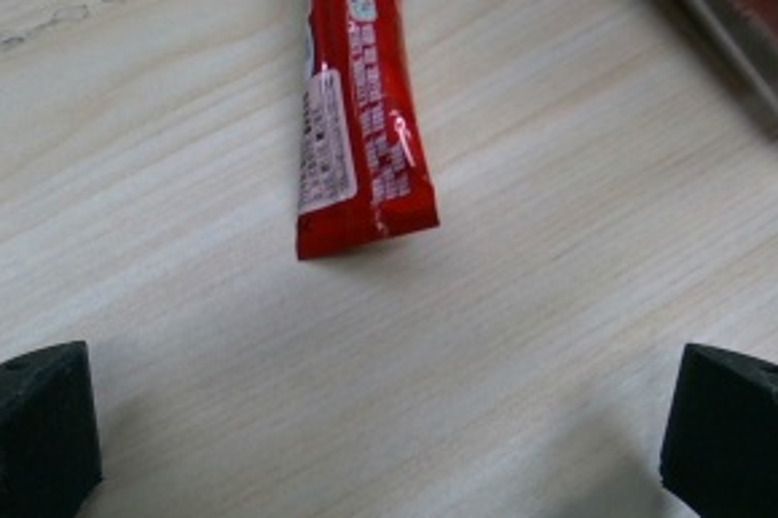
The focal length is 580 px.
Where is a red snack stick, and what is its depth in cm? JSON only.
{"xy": [363, 175], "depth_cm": 10.4}
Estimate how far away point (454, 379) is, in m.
0.10
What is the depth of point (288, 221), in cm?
11.2
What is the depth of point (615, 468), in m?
0.10
